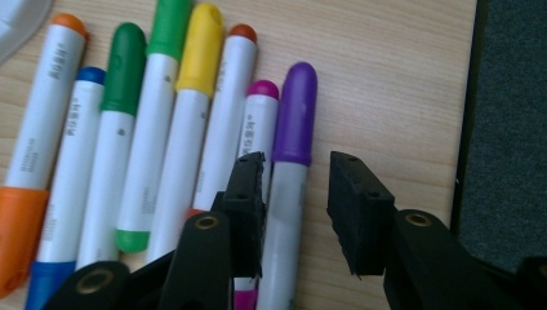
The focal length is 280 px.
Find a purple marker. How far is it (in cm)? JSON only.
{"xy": [290, 156], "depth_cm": 11.9}
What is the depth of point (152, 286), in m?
0.06
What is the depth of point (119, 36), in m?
0.13
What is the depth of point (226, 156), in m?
0.12
